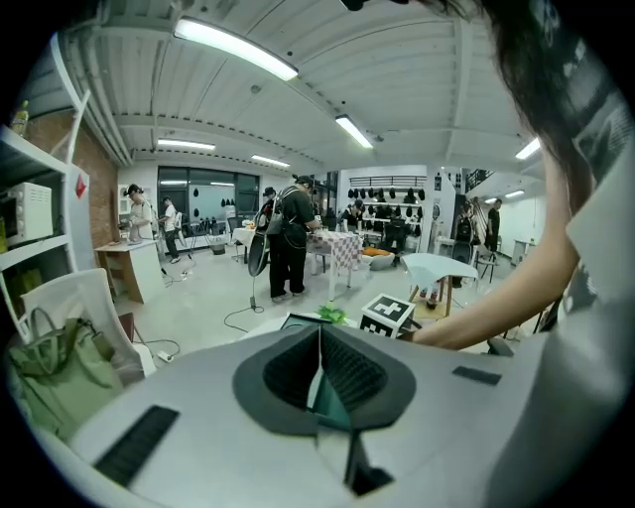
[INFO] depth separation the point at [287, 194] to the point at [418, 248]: 1.91 m
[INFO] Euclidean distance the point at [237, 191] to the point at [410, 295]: 5.32 m
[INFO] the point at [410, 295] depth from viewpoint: 1.91 m
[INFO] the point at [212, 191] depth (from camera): 3.77 m
